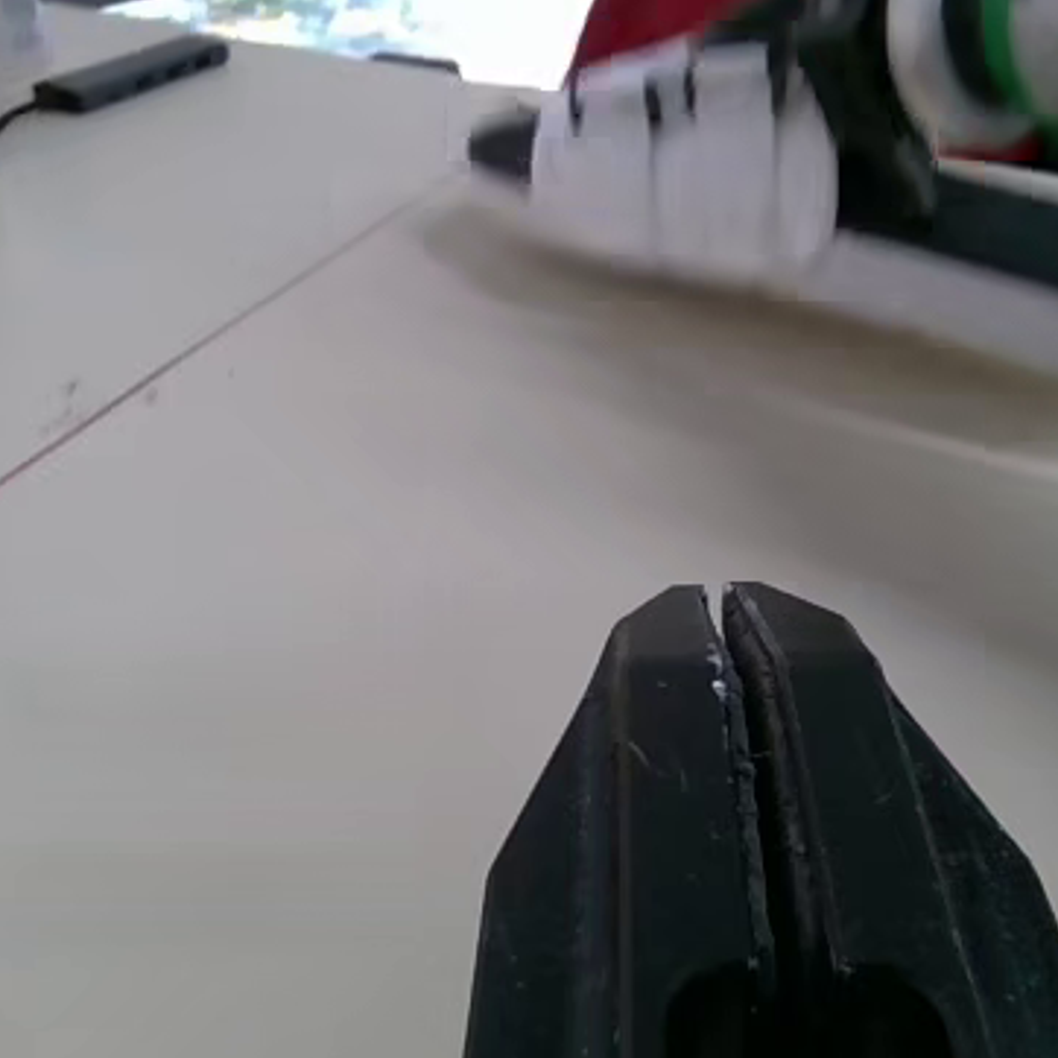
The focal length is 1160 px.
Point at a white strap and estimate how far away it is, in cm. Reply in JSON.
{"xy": [673, 168], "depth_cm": 34.7}
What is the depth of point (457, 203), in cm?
45.1
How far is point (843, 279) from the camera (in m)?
0.336
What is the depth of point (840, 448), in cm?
32.0
